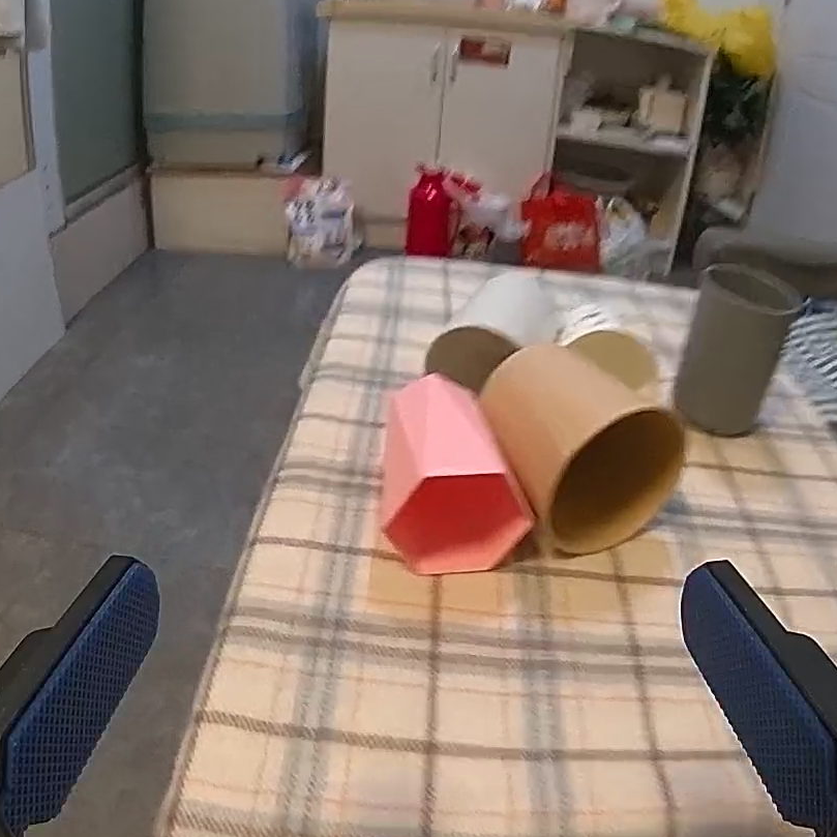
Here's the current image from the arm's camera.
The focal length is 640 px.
Comparing how far the white cup @ (495, 326) and the pink hexagonal cup @ (449, 488) are from the camera, the farther is the white cup.
Comparing how far the grey cup @ (736, 349) and the plaid-covered table @ (547, 708) are from the camera, the farther is the grey cup.
The pink hexagonal cup @ (449, 488) is approximately 6.2 cm in width.
